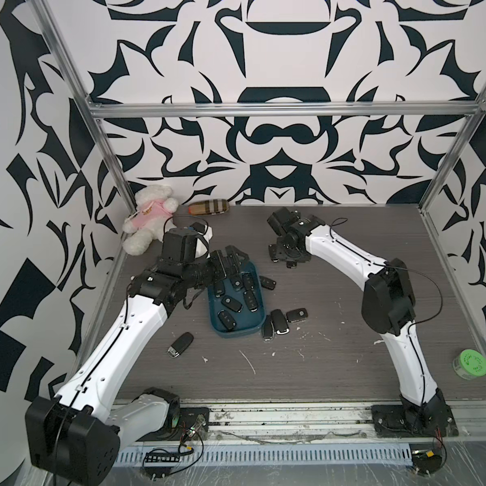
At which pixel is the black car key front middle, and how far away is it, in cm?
(281, 326), 90.2 cm
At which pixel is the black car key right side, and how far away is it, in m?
(250, 295), 0.960 m
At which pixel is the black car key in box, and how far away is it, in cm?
(249, 286), 98.0 cm
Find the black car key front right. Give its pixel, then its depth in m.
(300, 314), 0.924 m
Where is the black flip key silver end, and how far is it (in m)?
(267, 332), 0.895 m
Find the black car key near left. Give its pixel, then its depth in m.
(183, 343), 0.870 m
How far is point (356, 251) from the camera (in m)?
0.63
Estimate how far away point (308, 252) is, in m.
0.71
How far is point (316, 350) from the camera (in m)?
0.88
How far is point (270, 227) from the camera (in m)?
0.81
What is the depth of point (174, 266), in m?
0.58
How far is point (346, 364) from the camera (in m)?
0.85
